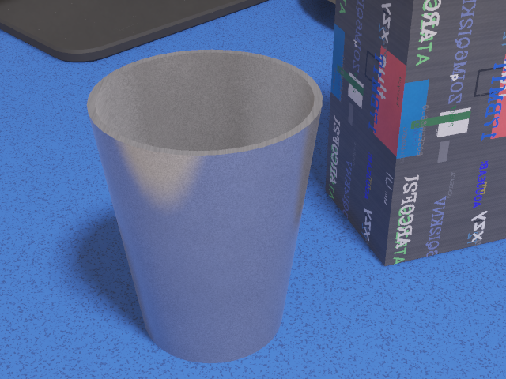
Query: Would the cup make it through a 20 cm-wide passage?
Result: Yes.
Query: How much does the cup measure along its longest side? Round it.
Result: Approx. 13 cm.
